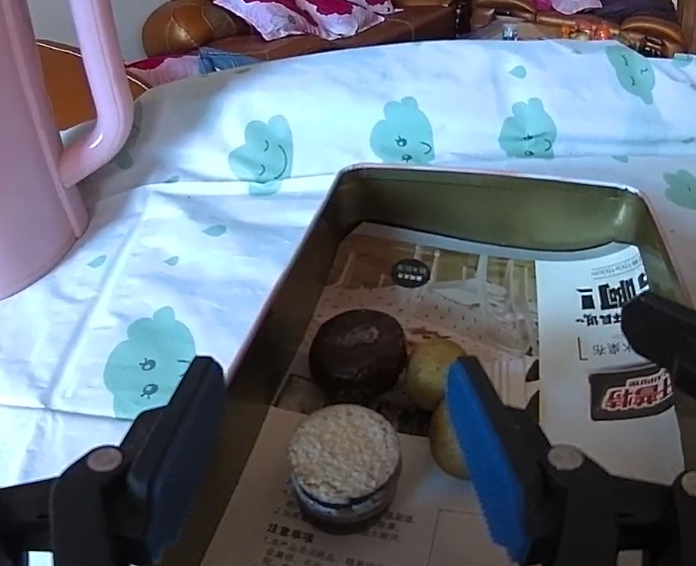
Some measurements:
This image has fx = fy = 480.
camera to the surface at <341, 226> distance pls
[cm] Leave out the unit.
23.2
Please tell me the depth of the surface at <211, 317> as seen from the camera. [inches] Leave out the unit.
8.5
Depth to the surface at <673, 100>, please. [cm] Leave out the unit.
29.9
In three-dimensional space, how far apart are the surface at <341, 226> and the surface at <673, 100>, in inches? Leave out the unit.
11.9
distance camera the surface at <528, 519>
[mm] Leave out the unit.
68
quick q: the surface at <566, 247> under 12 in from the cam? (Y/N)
Y
